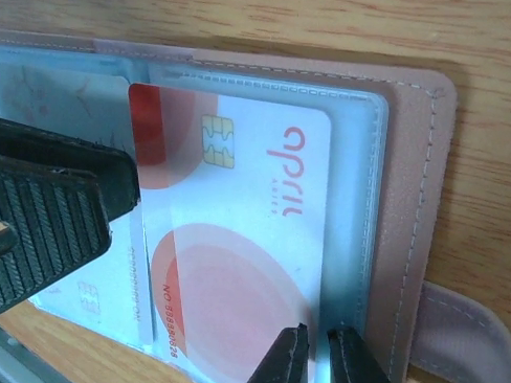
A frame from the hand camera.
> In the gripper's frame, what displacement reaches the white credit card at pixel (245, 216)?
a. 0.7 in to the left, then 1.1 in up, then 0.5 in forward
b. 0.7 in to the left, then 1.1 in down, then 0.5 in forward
a.
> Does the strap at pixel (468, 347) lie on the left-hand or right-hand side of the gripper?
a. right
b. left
a.
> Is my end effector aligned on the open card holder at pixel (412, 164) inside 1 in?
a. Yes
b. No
b.
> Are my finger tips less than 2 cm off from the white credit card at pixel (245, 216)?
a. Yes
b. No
b.
